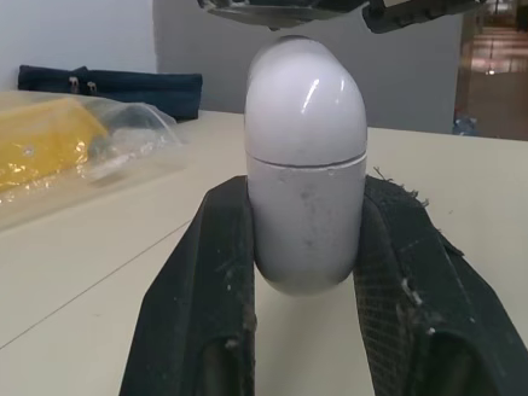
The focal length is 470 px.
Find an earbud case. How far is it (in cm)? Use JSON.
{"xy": [305, 180], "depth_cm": 7.4}
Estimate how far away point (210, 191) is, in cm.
8.6
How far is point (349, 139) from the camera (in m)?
0.075
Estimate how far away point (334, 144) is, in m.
0.073
